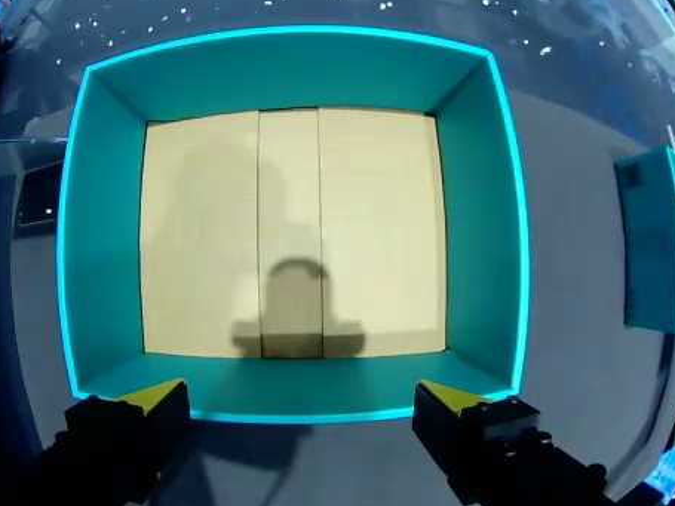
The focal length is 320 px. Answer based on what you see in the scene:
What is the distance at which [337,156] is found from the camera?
33.9 centimetres

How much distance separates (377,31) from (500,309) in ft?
0.832

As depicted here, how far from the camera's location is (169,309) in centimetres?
31.4

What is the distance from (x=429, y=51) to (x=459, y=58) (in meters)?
0.030

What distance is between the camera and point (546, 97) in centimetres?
38.6

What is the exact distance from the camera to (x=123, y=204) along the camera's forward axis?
0.915ft

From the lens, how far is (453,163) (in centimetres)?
32.3

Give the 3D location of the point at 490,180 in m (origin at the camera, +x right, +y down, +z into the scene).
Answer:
(0.137, -0.067, 0.254)

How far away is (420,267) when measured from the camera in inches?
13.57

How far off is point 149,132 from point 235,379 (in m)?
0.306

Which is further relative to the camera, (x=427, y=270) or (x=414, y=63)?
(x=427, y=270)

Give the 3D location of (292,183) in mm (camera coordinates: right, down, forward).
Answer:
(-47, -76, 333)

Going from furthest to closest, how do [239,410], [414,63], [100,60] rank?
[100,60] → [414,63] → [239,410]

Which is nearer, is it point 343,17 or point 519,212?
point 519,212

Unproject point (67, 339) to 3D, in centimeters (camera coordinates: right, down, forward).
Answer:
(-21.6, 6.6, 17.5)

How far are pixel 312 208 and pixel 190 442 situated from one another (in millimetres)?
324

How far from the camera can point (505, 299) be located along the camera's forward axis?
0.235 m

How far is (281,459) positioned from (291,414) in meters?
0.196

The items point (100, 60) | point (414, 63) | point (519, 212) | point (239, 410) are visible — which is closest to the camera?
point (239, 410)

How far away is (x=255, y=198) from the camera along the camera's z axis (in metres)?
0.328

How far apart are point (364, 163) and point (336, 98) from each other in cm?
8.1

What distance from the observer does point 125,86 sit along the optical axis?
228 mm

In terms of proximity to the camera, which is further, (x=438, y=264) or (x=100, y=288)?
(x=438, y=264)
